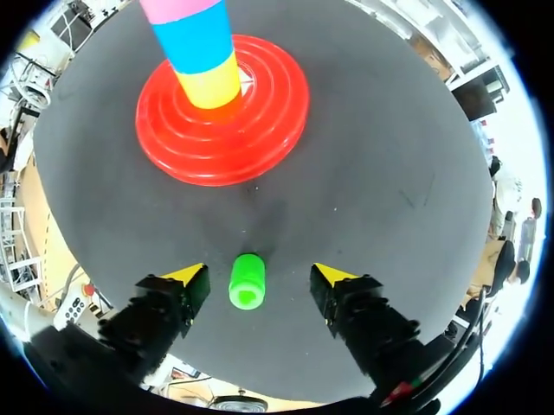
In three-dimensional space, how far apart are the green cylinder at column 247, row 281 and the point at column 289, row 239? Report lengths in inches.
It's about 2.4 inches.
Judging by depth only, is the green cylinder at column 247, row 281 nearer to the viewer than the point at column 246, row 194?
yes
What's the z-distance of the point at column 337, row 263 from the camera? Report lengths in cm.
It's 15.6 centimetres away.
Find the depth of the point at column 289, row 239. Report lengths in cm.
15.4 centimetres.
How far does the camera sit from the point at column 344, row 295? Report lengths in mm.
64 millimetres or so.
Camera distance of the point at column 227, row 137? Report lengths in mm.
I'd say 134 millimetres.
